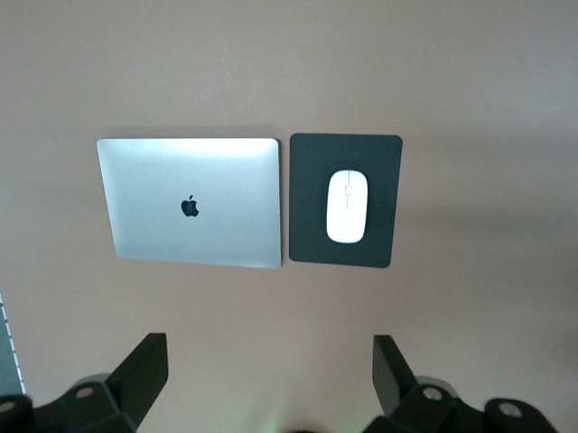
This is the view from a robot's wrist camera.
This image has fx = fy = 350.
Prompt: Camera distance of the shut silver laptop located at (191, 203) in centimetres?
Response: 57.4 cm.

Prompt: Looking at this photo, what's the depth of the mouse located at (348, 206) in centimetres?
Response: 52.5 cm.

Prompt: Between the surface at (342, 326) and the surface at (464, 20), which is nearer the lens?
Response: The surface at (464, 20).

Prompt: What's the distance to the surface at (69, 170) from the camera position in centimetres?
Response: 60.1 cm.

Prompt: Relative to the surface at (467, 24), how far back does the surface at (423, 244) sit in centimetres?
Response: 9.6 cm.

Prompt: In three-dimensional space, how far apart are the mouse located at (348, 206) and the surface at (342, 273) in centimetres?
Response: 12.1 cm.

